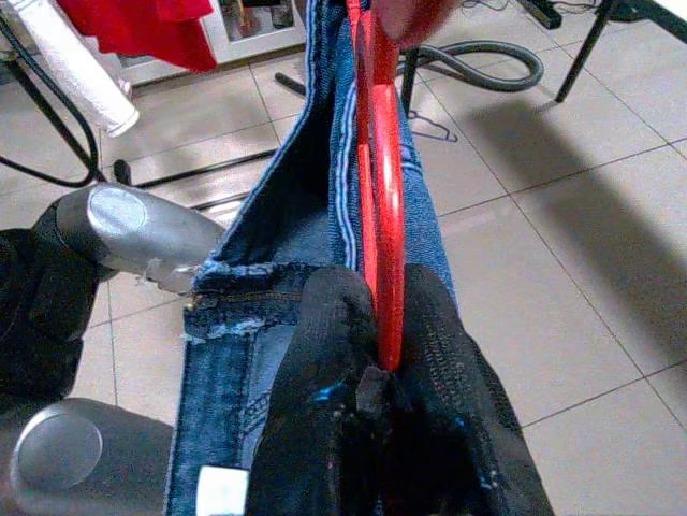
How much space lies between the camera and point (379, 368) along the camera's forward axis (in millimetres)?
65

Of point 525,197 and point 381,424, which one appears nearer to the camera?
point 381,424

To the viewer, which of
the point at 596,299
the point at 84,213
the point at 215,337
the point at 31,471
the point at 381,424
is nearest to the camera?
the point at 381,424

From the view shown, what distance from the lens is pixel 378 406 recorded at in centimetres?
6.0

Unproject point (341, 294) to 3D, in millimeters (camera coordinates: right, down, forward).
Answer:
(0, 7, 76)

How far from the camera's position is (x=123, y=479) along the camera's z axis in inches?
12.75

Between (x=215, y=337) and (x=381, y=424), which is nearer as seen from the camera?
(x=381, y=424)

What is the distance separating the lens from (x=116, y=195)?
1.344ft

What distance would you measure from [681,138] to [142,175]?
1559 mm

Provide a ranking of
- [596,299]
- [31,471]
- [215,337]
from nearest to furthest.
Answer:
[215,337] < [31,471] < [596,299]

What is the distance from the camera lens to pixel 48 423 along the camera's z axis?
307mm

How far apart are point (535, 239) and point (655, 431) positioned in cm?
46.8

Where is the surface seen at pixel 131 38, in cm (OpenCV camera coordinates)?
(-39.8, -40.4, 81.7)

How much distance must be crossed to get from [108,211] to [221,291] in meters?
0.301

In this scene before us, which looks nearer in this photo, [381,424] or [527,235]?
[381,424]

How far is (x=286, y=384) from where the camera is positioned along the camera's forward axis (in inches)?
2.47

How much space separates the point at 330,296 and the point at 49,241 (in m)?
0.394

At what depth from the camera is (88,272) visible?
393 mm

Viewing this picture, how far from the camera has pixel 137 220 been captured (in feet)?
1.351

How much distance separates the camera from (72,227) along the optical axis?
0.385 metres

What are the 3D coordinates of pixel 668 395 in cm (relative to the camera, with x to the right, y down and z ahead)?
(67.3, 29.6, 88.4)

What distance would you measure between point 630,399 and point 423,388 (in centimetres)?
105.0

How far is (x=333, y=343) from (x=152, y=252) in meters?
0.402
